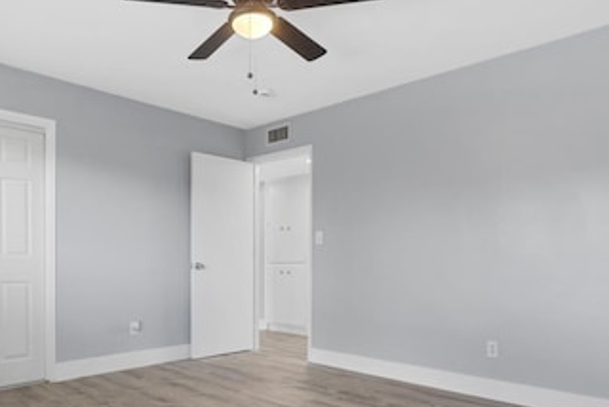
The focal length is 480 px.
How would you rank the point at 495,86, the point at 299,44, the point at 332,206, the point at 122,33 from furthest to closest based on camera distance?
the point at 332,206, the point at 495,86, the point at 122,33, the point at 299,44

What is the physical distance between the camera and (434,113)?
417 centimetres

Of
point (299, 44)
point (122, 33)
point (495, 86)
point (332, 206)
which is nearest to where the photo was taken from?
point (299, 44)

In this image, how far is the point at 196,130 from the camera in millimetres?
5078

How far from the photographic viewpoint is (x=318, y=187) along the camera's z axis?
4.87 m

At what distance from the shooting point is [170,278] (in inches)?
181

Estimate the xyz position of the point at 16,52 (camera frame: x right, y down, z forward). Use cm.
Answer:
(-213, -109, 343)

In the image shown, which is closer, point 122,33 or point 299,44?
point 299,44

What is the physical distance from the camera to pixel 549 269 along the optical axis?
11.4ft

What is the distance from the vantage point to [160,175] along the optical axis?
15.3 ft

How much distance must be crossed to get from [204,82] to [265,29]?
1.73 meters

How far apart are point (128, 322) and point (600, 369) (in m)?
3.68

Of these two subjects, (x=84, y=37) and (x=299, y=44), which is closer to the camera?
(x=299, y=44)

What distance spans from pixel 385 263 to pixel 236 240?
173cm

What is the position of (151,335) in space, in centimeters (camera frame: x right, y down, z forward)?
(-151, 130, 436)

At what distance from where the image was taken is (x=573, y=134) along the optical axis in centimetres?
350

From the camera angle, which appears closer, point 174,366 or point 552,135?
point 552,135

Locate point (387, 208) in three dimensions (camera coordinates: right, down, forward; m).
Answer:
(0.70, 0.08, 4.35)

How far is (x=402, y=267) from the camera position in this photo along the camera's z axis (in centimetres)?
419

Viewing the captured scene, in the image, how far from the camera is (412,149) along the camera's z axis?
4263 millimetres

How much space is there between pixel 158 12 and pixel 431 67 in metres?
2.15

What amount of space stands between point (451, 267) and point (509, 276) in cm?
43

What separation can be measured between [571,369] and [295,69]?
115 inches
